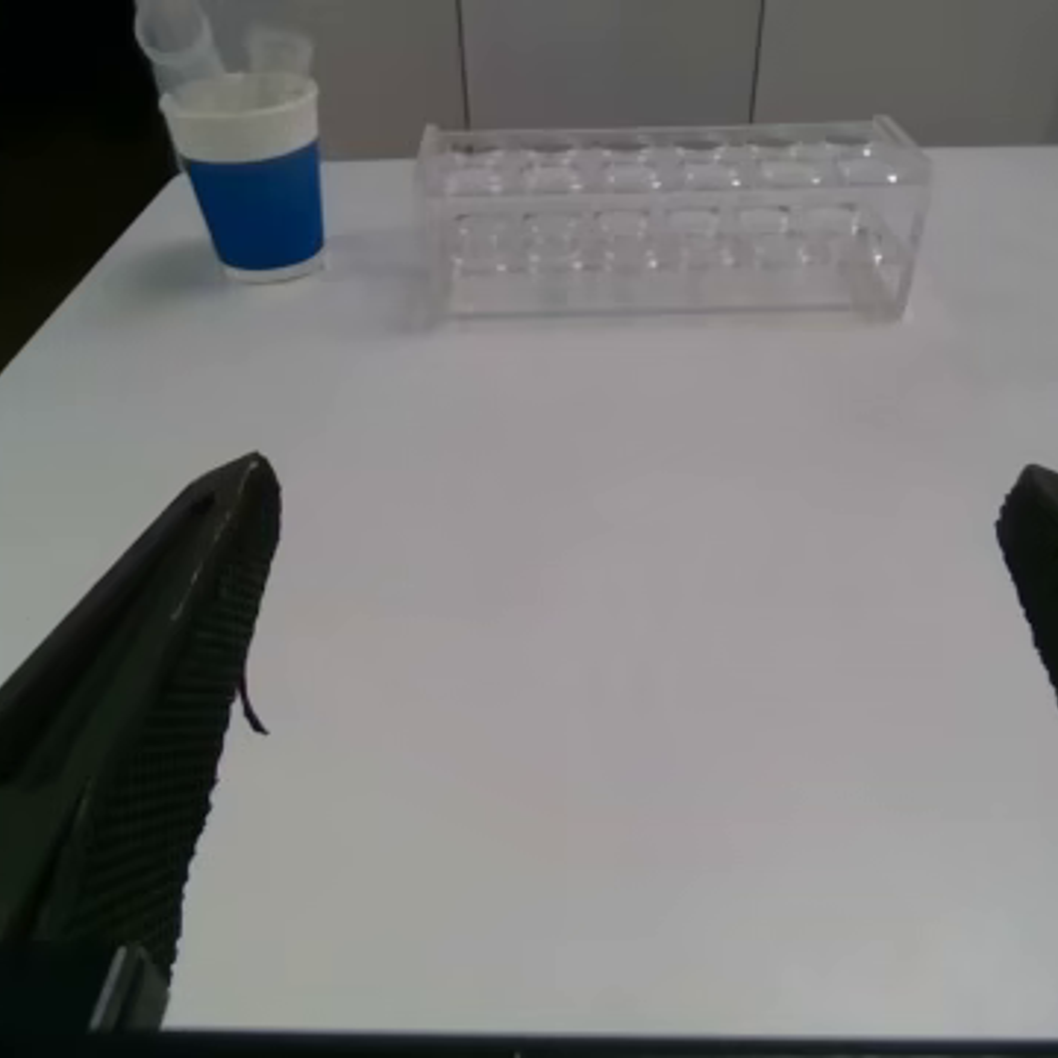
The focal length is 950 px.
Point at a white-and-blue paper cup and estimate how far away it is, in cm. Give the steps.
Position in the image: (245, 116)
Edges: (238, 74), (248, 279)
Span in the image = sqrt((248 - 238)**2 + (279 - 74)**2) = 205 px
Actual span ~ 10.1 cm
Distance = focal length * actual span / span in the image = 950 * 10.1 / 205 = 46.8 cm
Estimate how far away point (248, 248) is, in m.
0.501
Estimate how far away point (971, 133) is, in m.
1.149
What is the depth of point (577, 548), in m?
0.342
